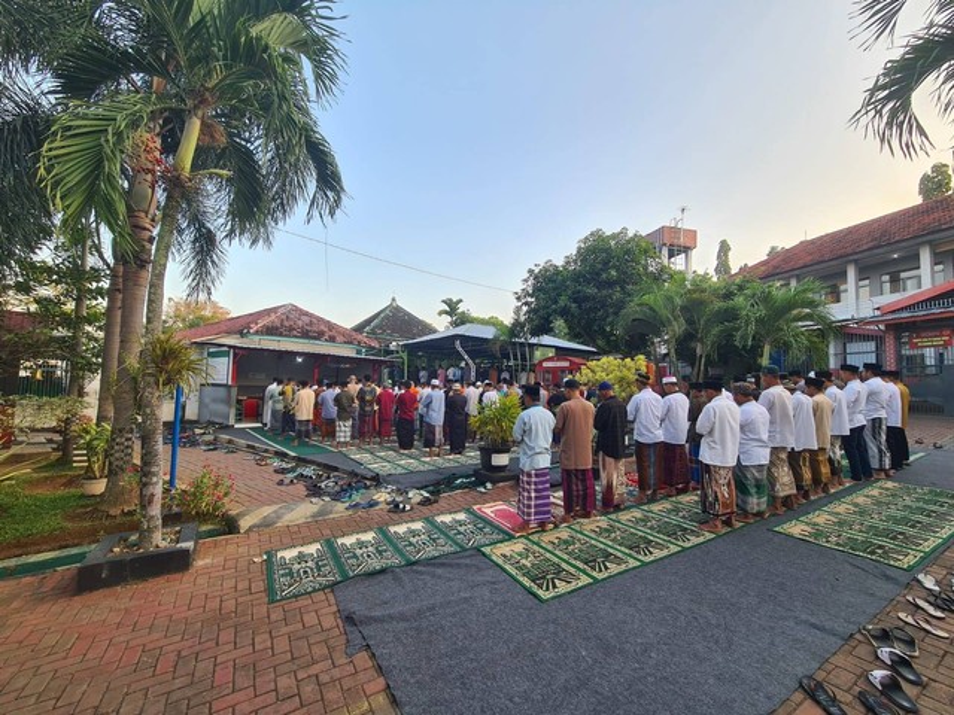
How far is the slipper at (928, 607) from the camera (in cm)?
316.1
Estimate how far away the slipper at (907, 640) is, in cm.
277.0
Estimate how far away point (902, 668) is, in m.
2.529
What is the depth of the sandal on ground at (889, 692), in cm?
233.0
